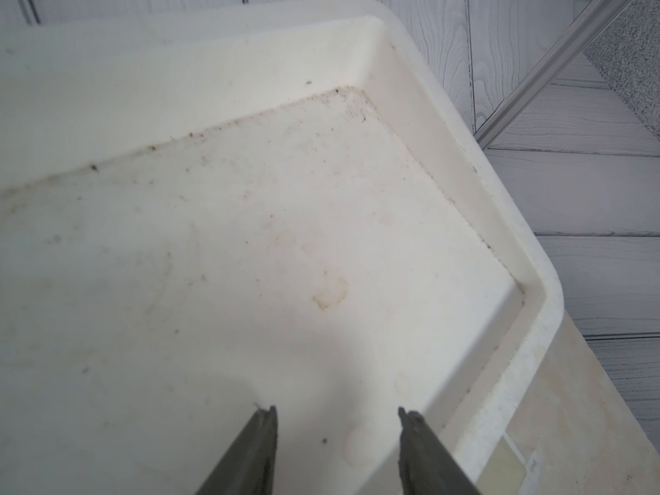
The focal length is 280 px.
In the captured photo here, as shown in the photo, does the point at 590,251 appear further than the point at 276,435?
Yes

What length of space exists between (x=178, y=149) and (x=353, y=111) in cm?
9.7

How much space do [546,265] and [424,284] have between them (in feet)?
0.255

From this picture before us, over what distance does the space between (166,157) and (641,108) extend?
2.082ft

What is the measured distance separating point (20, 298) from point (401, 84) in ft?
0.612

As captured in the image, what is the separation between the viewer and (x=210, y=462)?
3.36 inches

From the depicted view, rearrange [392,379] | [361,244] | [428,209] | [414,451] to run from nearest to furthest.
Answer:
[414,451], [392,379], [361,244], [428,209]

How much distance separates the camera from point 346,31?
147 millimetres

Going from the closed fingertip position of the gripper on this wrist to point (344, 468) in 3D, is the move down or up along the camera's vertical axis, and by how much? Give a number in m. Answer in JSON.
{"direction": "down", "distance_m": 0.019}

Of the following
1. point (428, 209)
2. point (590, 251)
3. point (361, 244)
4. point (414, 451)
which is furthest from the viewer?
point (590, 251)

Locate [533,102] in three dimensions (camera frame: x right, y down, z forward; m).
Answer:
(0.365, -0.243, 0.511)

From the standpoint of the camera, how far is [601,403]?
0.444 m

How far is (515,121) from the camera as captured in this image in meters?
0.538

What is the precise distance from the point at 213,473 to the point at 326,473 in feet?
0.156

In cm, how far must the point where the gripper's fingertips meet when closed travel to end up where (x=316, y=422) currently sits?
0.9

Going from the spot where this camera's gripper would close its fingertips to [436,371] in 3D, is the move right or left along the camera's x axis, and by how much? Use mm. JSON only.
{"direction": "right", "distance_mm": 49}

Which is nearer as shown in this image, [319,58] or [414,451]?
[414,451]

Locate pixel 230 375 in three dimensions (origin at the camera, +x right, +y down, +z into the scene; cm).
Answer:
(-3.5, 4.3, 9.5)

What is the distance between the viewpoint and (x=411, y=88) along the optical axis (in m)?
0.159

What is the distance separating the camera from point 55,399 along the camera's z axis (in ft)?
0.261

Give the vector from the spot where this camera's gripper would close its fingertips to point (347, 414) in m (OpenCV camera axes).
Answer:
(0.007, 0.005, 0.011)

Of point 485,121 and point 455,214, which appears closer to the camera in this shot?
point 455,214

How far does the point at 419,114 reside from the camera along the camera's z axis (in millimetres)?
161

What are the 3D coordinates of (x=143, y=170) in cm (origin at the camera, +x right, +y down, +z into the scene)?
(-7.5, -2.9, 11.3)

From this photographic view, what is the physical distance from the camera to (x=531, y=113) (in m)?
0.517

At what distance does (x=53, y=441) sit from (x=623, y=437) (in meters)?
0.693

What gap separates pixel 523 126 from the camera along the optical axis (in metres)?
0.530
